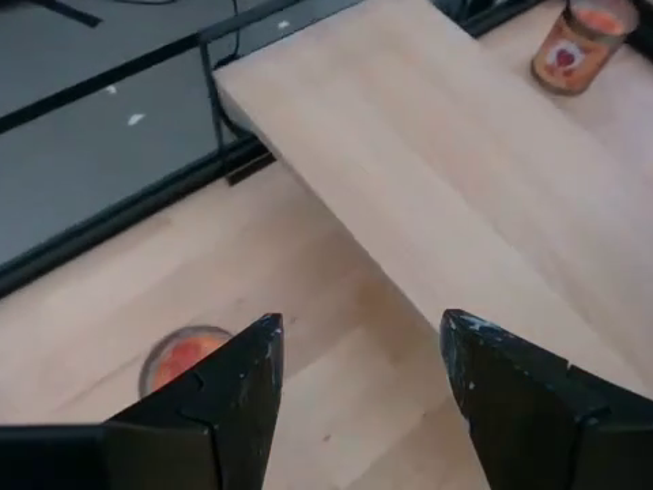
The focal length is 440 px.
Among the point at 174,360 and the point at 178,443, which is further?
the point at 174,360

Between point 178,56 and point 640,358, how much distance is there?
177.5cm

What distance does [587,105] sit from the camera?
537mm

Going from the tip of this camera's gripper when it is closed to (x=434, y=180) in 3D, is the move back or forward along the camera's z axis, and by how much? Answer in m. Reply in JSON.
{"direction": "forward", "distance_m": 0.185}

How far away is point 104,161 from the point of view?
1444 mm

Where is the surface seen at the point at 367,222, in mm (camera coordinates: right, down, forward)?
(26, -14, 277)

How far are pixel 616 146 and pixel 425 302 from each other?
40.7cm

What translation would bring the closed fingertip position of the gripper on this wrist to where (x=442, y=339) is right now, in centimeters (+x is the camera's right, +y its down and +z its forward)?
(2.1, 0.3, 0.0)

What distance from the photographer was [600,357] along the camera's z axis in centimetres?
25.1

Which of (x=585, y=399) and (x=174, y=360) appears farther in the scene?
(x=174, y=360)

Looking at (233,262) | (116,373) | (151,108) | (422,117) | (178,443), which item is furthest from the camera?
(151,108)

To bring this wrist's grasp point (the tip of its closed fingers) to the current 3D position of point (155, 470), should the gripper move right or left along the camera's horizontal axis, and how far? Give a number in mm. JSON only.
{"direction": "left", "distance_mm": 25}

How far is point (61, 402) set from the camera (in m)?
0.349

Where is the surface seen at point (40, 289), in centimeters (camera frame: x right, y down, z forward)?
(-25.7, 4.0, 38.8)

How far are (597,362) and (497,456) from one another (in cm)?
20.9

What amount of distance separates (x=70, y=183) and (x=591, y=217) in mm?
1505

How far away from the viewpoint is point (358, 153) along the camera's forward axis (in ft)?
0.983

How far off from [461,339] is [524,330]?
0.184m

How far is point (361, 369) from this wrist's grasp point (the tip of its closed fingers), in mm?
286

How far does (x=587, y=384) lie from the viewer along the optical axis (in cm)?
6.8

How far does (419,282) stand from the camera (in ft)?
0.860

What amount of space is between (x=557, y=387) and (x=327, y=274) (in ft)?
1.156

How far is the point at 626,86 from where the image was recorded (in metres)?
0.557

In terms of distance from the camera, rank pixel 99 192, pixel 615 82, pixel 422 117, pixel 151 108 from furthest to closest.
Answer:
pixel 151 108 > pixel 99 192 > pixel 615 82 > pixel 422 117

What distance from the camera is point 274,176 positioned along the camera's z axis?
1.513ft

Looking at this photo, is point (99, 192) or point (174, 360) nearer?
point (174, 360)

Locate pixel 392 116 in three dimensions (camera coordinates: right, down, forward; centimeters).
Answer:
(4.7, -9.2, 31.6)
